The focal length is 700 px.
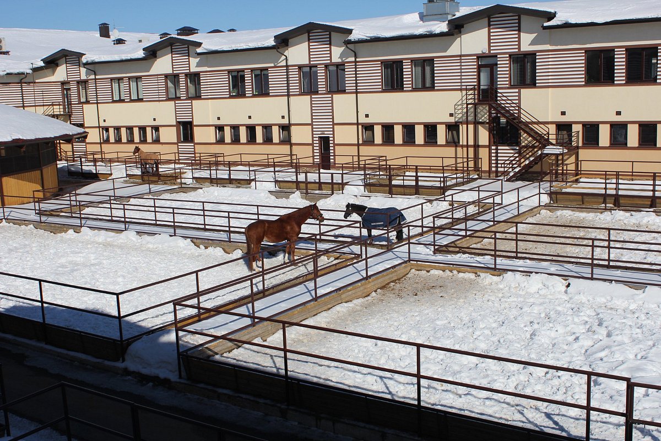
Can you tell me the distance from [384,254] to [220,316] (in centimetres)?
629

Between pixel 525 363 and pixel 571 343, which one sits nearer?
pixel 525 363

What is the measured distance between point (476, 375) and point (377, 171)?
83.3 ft

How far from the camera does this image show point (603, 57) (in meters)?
32.1

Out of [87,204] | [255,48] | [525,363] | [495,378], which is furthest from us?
[255,48]

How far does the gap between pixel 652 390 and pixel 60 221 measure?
73.6 feet

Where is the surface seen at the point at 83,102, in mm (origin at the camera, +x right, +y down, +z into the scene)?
(-18704, -8946, 53031)

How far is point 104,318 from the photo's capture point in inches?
629

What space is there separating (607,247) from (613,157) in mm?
16965

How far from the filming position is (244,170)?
3816 centimetres

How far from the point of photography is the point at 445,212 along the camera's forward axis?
69.1 ft

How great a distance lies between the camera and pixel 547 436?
8875 millimetres

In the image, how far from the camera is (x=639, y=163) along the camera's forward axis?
104 ft

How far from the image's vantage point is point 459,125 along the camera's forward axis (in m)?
36.5

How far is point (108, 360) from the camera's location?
13234 millimetres

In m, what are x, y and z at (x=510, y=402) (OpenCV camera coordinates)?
(2.73, 2.75, 10.60)

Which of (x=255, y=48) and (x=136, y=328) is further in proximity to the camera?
(x=255, y=48)

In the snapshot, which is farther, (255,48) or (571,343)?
(255,48)

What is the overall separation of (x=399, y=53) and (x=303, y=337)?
27.2 metres

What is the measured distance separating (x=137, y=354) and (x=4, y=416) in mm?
2699

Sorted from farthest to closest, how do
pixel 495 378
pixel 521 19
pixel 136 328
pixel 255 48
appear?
pixel 255 48 > pixel 521 19 > pixel 136 328 > pixel 495 378

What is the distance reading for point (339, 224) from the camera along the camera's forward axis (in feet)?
81.8

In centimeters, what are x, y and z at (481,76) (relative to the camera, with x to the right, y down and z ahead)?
(772, -735, 3575)
